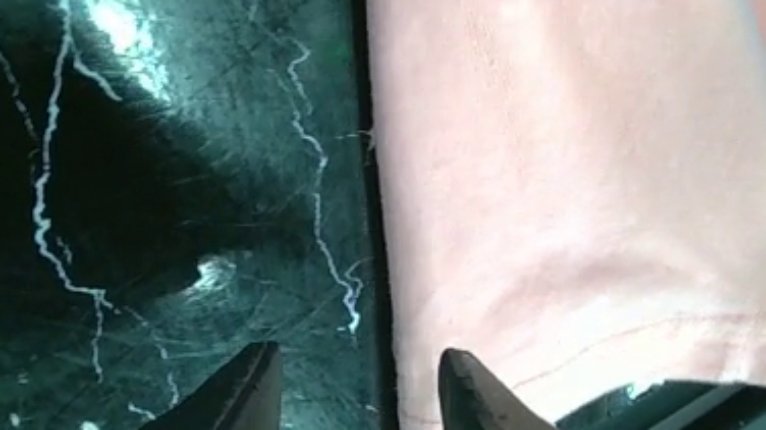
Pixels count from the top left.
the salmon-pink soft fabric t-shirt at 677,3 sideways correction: 7.3 cm to the right
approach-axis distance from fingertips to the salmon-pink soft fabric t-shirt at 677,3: 8.5 cm
